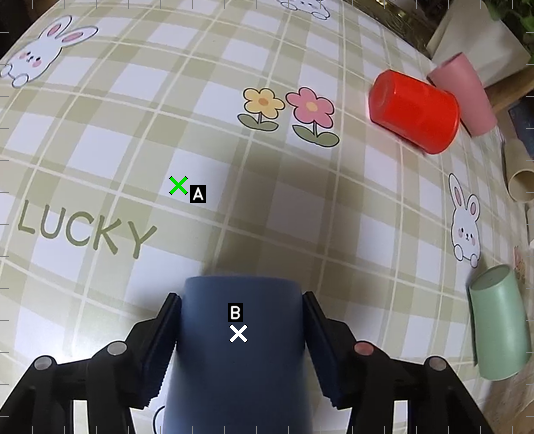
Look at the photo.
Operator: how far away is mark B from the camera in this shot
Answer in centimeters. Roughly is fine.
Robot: 9 centimeters
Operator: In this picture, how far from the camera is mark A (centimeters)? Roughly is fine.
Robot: 15 centimeters
